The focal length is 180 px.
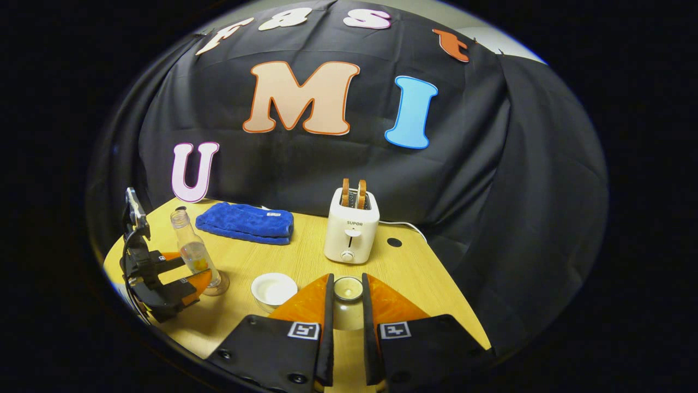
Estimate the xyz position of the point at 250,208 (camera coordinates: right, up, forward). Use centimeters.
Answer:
(-38.4, -2.9, 60.1)

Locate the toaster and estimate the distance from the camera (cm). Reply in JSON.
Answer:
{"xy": [351, 232], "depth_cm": 39.2}

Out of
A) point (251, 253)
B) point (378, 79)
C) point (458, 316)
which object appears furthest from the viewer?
point (378, 79)

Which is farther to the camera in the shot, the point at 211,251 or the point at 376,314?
the point at 211,251

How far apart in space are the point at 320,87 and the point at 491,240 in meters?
0.93

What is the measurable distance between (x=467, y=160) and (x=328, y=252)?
0.62 meters

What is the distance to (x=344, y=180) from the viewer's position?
0.49 meters

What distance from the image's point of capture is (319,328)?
0.215ft

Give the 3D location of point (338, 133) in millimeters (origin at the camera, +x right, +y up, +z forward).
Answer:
(-37, 262, 548)

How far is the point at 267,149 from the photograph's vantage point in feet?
1.85

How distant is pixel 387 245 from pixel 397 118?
488 millimetres

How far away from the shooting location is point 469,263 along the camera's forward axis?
625 mm

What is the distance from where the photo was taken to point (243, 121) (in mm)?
485

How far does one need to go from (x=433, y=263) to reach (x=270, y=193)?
0.66m

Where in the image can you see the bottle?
(193,253)

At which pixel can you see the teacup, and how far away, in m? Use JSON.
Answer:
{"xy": [274, 289], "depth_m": 0.270}

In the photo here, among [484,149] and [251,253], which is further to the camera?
[484,149]

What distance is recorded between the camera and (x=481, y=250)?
0.58 meters

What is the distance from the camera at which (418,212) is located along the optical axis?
0.64 metres

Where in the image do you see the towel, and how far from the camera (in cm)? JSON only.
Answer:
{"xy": [246, 222], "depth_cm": 49.6}

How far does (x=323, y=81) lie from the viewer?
445 mm
